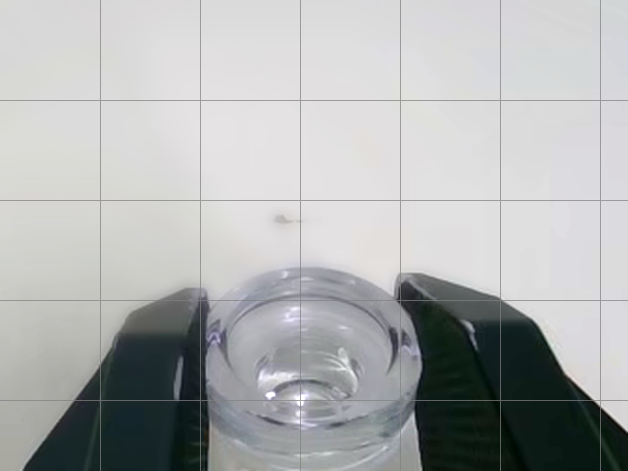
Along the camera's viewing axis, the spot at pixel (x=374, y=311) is 9.2 cm out.
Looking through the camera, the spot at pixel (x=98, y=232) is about 13.8 cm away.
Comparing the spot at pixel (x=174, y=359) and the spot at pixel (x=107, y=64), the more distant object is the spot at pixel (x=107, y=64).
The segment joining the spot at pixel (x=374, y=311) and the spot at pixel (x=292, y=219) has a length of 6.0 cm.
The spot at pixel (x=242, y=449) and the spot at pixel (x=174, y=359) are 2.2 cm apart.
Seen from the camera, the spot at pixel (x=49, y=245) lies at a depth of 13.4 cm.
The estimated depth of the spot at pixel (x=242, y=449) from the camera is 8.8 cm.
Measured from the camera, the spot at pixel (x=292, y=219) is 15.0 cm away.
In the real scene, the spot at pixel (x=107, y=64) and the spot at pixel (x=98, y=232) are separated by 5.4 cm, point to point.
